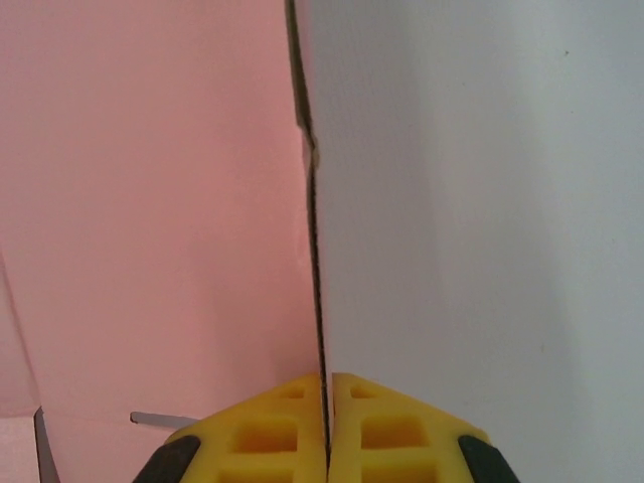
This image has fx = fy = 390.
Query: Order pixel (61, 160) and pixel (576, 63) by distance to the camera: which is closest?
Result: Pixel (61, 160)
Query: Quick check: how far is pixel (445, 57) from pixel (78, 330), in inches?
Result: Approx. 7.6 inches
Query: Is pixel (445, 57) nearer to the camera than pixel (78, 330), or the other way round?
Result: Pixel (78, 330)
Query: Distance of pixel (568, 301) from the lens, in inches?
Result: Approx. 8.4 inches
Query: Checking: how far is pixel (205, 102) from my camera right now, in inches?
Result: Approx. 5.6 inches
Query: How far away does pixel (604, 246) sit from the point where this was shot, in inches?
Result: Approx. 8.8 inches
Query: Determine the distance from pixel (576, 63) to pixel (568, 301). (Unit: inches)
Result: Approx. 5.2 inches
